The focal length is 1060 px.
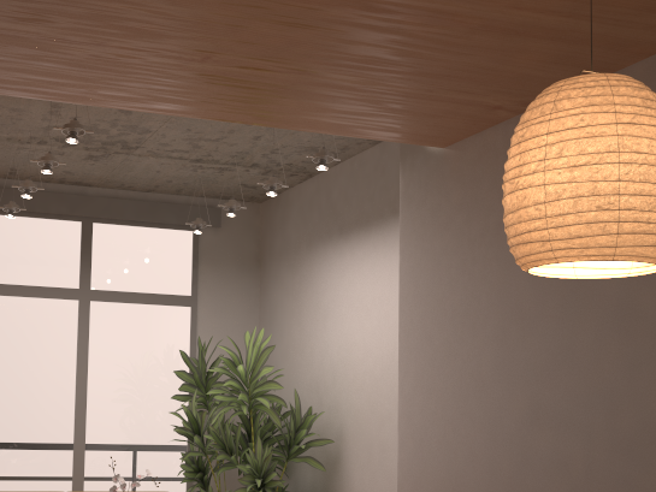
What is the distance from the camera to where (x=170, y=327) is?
9329 millimetres

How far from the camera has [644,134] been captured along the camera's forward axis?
7.92ft

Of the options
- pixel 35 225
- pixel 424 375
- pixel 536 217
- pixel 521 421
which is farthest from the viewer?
pixel 35 225

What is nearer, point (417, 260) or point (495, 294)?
point (495, 294)

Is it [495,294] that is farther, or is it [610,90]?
[495,294]

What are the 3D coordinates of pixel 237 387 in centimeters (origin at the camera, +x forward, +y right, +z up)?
(785, -67, -106)

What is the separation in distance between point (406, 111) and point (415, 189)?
93cm

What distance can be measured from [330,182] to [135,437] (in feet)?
9.17

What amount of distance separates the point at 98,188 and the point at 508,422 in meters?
5.43

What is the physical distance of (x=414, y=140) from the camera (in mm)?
5373

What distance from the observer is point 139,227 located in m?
9.34

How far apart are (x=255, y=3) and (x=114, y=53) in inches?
29.5

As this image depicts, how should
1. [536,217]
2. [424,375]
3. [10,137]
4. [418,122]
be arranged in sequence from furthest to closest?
[10,137]
[424,375]
[418,122]
[536,217]

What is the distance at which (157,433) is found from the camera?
9.13m

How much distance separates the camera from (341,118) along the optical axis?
499 centimetres

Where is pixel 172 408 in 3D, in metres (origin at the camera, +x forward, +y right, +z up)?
(9.23, -1.37, -1.43)

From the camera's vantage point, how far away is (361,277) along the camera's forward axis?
7860 millimetres

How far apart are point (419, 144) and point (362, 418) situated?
281 cm

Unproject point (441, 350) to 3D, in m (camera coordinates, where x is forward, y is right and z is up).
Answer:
(5.37, 0.56, -0.53)

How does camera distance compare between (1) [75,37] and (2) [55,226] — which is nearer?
(1) [75,37]

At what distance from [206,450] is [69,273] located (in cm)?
197

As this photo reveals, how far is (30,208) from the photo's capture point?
891 centimetres

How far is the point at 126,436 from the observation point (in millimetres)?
9015
